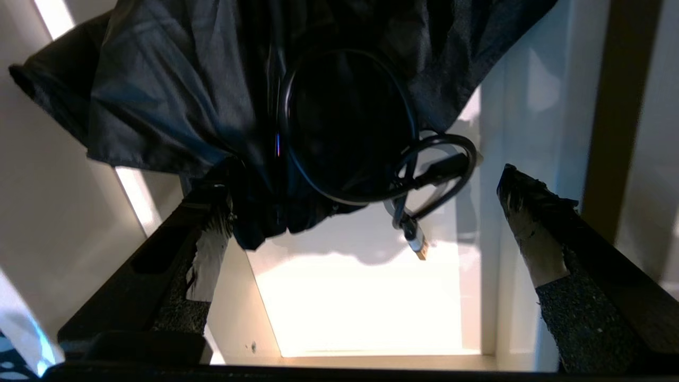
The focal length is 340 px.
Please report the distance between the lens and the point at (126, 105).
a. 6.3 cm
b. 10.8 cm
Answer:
b
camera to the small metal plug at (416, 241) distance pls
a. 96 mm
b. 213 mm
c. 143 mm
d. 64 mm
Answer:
b
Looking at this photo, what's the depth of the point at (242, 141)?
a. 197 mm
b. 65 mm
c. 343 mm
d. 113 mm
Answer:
d
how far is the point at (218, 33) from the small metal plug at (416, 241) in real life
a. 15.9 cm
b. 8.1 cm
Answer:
a
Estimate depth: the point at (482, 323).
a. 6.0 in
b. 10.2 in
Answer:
b
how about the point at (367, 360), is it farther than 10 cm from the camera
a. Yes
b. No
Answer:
a
